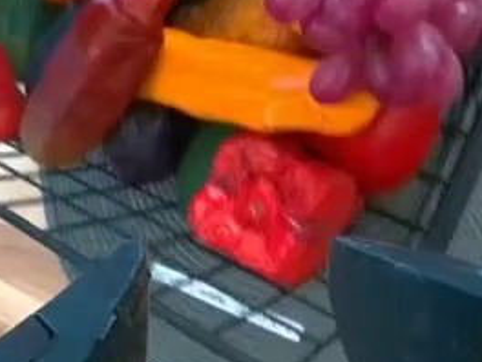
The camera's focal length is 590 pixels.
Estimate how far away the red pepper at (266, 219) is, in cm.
25.0
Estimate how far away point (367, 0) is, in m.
0.20
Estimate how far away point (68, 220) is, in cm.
40.0
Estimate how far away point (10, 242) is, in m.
0.42
